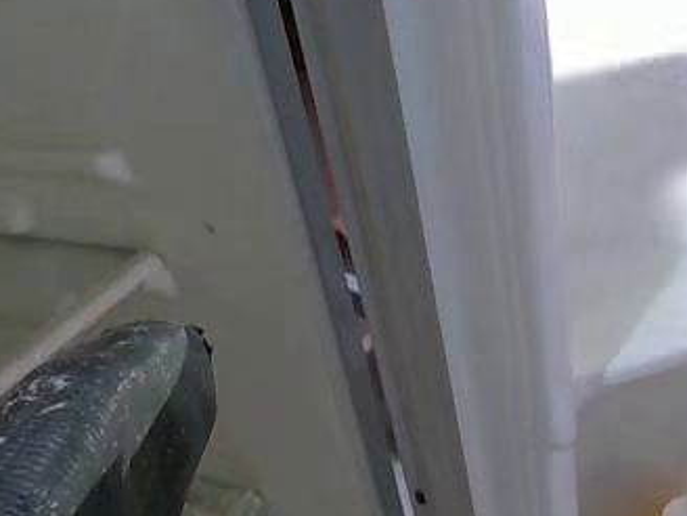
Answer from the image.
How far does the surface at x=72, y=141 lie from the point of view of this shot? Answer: 43.3cm
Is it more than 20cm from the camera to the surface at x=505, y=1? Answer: Yes
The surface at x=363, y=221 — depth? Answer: 36.9cm
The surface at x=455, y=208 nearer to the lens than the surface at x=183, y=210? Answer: Yes
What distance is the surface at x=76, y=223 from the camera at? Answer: 46.4cm
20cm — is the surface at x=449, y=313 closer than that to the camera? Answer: No
